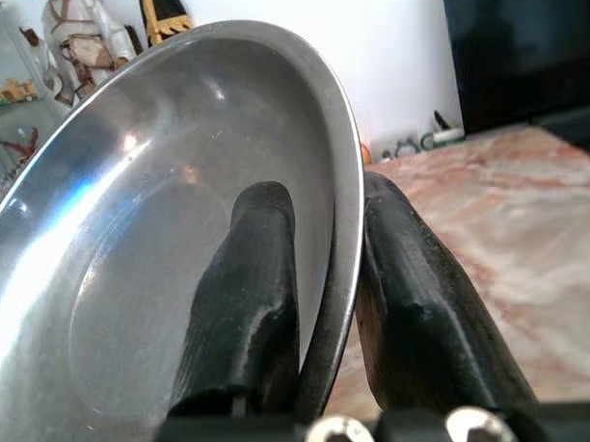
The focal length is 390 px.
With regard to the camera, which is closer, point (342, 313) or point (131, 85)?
point (342, 313)

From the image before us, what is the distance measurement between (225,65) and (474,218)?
42.2 centimetres

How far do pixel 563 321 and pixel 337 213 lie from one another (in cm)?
29.3

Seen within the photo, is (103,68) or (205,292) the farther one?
(103,68)

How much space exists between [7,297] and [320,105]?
0.17 m

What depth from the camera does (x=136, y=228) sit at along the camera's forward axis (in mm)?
179

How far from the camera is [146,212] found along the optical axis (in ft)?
0.59

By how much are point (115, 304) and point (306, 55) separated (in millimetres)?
125

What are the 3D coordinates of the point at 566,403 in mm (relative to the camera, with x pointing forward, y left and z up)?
(62, -43, -29)

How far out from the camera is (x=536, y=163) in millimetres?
569

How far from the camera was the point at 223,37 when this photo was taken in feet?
0.45

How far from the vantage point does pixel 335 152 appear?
0.08 meters

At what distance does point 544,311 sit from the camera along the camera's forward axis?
301 millimetres

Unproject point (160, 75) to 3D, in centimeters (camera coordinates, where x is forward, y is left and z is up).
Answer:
(16.7, 5.8, 6.3)

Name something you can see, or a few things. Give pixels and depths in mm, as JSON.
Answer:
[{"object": "dish", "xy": [159, 275], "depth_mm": 153}]

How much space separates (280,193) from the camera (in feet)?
0.28

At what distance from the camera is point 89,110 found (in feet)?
0.60

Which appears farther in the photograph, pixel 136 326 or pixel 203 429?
pixel 136 326
